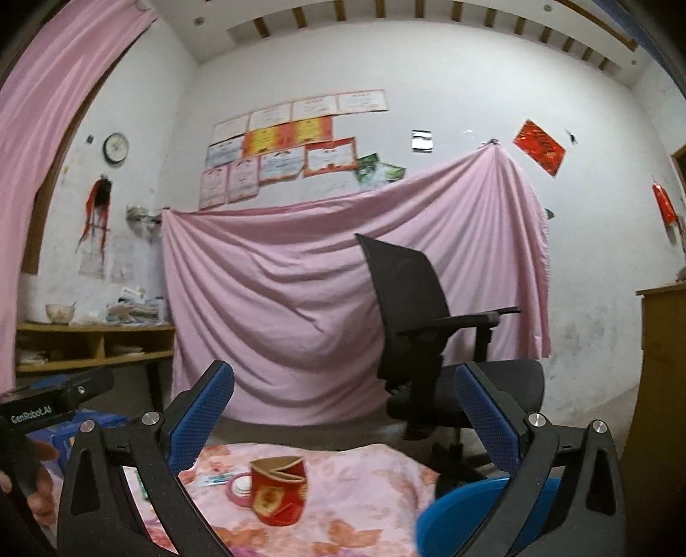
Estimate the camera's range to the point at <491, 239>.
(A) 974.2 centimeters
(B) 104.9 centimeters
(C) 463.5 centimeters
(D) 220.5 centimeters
B
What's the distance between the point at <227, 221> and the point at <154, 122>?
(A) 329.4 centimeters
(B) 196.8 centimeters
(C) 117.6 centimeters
C
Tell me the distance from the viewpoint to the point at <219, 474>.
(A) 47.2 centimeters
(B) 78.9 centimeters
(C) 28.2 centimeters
C
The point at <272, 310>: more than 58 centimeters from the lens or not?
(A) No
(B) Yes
B
